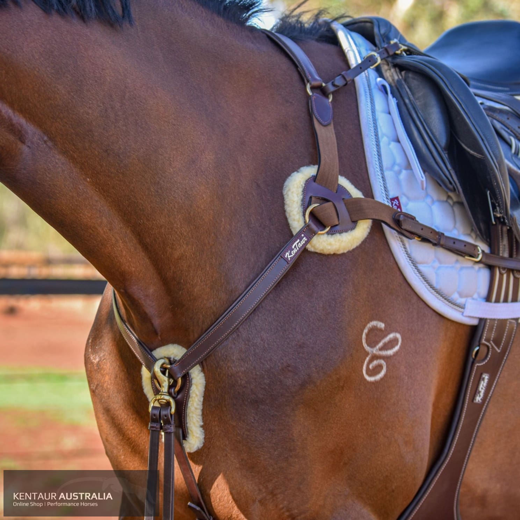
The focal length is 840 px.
Please estimate how far the saddle flap @ (459, 137) lies from the brass buckle @ (164, 385). Answer in cm. 59
Can you estimate how far the breastplate shoulder strap @ (316, 114) is from the metal d-ring @ (309, 215)? Answer in cm. 16
Report the depth value at the white saddle pad @ (415, 201). Answer in cm. 130
